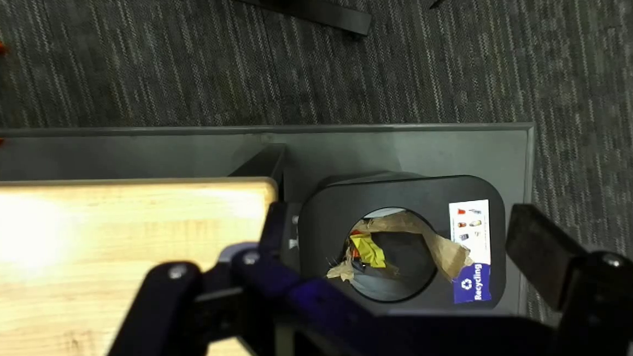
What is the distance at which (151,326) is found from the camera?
87mm

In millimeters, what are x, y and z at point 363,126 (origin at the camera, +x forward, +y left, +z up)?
(1273, -149, 163)

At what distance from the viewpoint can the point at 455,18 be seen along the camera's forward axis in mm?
1257

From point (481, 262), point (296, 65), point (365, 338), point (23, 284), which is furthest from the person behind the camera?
point (296, 65)

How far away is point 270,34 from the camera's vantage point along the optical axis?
1223mm

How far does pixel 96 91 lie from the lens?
4.016 ft

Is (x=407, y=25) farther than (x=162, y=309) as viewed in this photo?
Yes

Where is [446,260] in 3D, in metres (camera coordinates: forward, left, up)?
(0.749, -0.244, -0.156)

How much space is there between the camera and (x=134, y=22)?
1200 mm

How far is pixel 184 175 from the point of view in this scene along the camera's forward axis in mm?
1258

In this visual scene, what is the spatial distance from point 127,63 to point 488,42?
112.7 cm

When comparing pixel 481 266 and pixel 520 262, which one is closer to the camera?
pixel 520 262

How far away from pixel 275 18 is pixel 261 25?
47 millimetres

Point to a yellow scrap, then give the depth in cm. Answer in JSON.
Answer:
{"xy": [369, 251], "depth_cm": 90.8}

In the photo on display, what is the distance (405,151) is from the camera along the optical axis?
4.242 feet

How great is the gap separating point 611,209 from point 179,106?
4.952 ft

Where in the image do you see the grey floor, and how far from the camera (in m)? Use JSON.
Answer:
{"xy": [456, 149], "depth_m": 1.303}

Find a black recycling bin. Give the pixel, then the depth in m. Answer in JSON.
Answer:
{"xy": [402, 192], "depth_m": 0.783}

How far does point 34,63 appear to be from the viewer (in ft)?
3.965

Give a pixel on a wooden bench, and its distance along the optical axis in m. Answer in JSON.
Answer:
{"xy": [86, 223], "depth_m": 0.290}

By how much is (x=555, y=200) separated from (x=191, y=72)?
1283 mm
